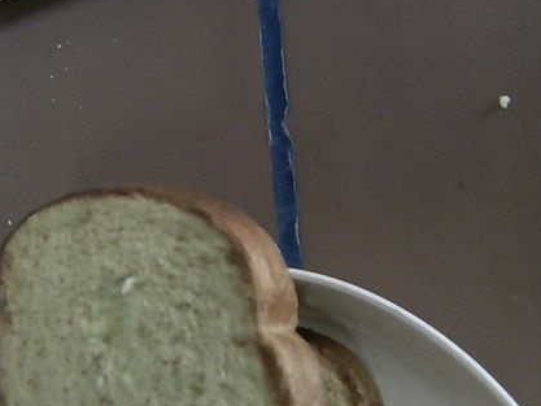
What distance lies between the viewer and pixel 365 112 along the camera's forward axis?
0.22 meters

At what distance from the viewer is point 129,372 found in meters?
0.15

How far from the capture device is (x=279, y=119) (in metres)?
0.24

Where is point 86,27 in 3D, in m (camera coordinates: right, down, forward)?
(-0.088, -0.083, 0.276)

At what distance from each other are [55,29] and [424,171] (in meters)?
0.19

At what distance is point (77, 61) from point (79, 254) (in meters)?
0.15

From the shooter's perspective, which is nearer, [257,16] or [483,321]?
[483,321]

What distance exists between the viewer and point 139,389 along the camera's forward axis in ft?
0.50

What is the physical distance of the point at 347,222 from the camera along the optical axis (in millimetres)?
226

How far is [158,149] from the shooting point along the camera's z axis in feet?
0.85

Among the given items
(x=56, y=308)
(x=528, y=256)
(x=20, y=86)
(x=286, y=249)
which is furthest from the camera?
(x=20, y=86)

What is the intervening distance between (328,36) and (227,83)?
46 mm

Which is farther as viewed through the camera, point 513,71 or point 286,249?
point 286,249

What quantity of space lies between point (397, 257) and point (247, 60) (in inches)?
3.84

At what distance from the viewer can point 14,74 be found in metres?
0.30

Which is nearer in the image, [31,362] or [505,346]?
[31,362]

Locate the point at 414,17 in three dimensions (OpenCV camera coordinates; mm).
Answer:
(51, -66, 215)

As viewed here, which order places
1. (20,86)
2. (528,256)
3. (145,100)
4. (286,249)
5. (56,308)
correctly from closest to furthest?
(56,308) < (528,256) < (286,249) < (145,100) < (20,86)

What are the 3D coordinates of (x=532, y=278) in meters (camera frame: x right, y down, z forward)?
(0.085, 0.024, 0.202)

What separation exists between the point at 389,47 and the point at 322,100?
0.102 ft

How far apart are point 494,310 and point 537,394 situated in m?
0.03

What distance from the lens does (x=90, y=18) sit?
0.903 ft

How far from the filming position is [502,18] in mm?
204
